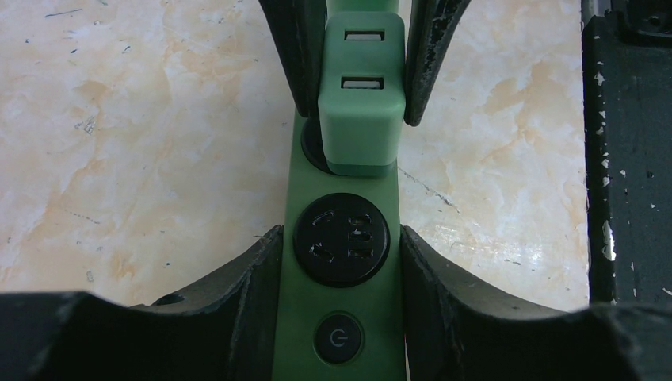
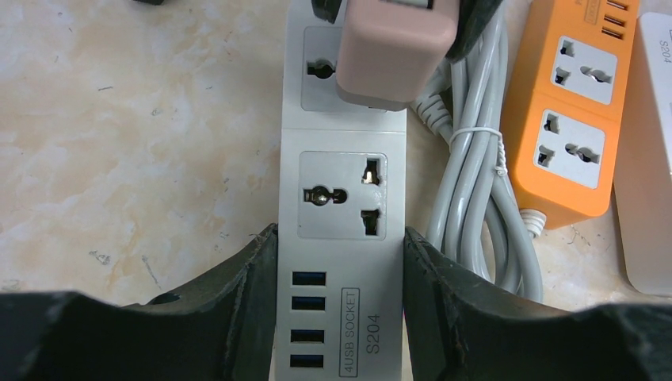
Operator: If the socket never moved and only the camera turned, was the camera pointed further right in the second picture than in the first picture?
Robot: No.
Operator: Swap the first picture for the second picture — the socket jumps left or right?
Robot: Right.
